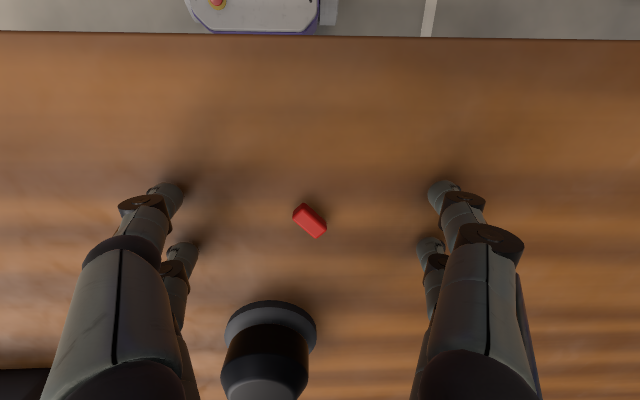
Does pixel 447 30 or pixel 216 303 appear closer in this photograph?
pixel 216 303

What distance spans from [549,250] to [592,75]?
10.6cm

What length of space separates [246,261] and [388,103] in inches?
4.86

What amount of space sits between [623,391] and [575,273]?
20.6 cm

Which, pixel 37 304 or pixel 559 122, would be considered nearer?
pixel 559 122

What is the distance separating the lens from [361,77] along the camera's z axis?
108 millimetres

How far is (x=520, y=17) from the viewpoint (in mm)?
850

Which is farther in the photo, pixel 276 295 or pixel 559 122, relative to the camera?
pixel 276 295

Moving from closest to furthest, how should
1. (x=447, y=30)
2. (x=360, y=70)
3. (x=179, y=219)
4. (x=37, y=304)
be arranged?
(x=360, y=70) < (x=179, y=219) < (x=37, y=304) < (x=447, y=30)

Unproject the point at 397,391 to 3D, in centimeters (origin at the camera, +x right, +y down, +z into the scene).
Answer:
(7.4, 18.2, 22.2)

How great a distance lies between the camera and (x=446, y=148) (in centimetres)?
12.4

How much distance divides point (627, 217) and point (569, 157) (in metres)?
0.069

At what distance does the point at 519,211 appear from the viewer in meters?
0.142

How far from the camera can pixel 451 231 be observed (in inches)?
3.45

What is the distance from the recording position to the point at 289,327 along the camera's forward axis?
0.159 meters

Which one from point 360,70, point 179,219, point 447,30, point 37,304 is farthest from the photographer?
point 447,30

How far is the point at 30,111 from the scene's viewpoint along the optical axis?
10.8 centimetres

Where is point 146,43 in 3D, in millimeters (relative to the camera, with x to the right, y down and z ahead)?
(-74, -66, 99)

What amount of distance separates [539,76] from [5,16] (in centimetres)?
146.3

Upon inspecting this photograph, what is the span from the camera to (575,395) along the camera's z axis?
0.239m

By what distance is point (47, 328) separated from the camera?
0.168 metres

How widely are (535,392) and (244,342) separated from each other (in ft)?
0.481

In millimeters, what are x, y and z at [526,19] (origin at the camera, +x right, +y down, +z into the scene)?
(754, -659, 853)
